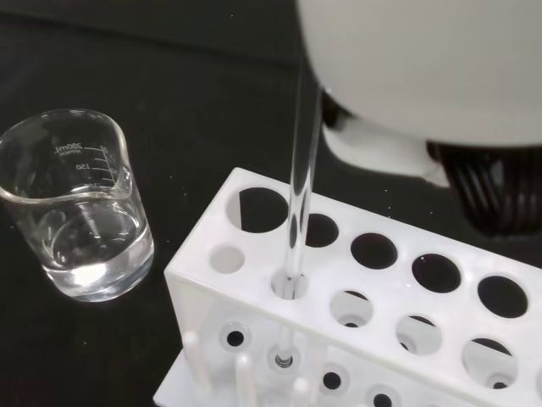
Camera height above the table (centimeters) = 28.6
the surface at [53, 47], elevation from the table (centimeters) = 0.0
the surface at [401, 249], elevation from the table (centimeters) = 8.7
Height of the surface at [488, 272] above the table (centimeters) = 8.8
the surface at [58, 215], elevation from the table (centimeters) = 8.6
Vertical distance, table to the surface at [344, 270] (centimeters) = 8.8
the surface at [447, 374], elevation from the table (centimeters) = 9.0
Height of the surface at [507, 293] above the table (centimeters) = 0.0
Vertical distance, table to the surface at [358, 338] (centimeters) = 8.8
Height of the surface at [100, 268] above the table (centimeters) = 3.3
